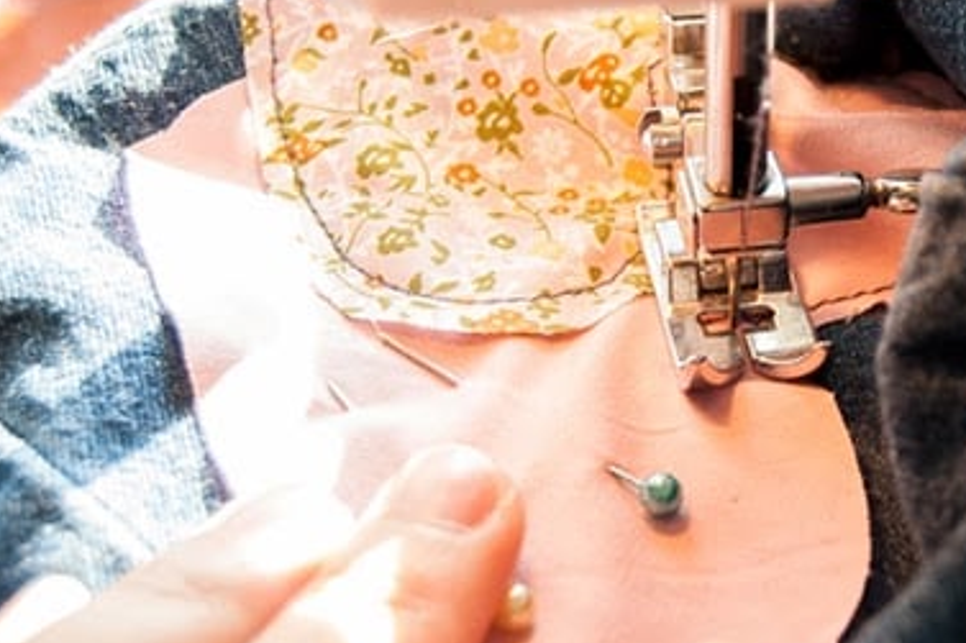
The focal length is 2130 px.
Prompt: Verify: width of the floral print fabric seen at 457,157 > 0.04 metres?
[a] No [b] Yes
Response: b

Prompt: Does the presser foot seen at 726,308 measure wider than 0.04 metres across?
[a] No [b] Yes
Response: a

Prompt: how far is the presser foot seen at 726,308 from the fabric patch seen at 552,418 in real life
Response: 0.02 metres

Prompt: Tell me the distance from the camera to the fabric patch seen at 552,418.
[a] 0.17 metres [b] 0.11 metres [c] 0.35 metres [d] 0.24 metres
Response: d

